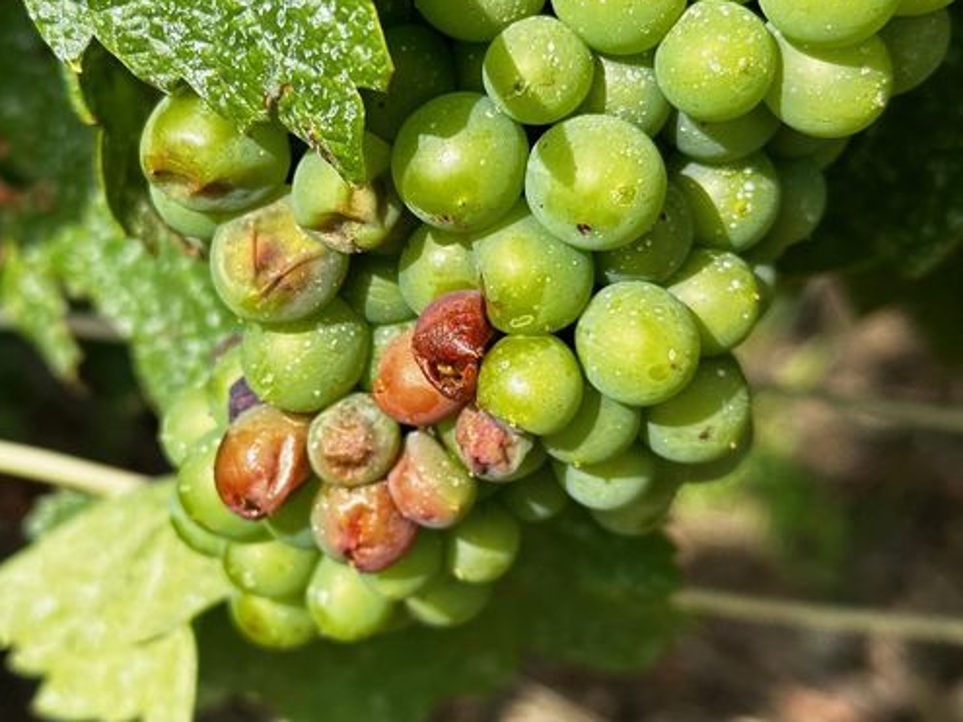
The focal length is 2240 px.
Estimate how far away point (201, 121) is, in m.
0.201
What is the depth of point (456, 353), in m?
0.202
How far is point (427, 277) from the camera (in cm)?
20.4
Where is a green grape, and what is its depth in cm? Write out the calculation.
Pixel: (211, 156)
Opposite edges: (141, 137), (285, 178)
Size in the image = sqrt((285 - 141)^2 + (178 - 137)^2) = 150 px
Physical size: about 1.4 cm
Depth = focal length * physical size / size in the image = 2240 * 1.4 / 150 = 20.9 cm
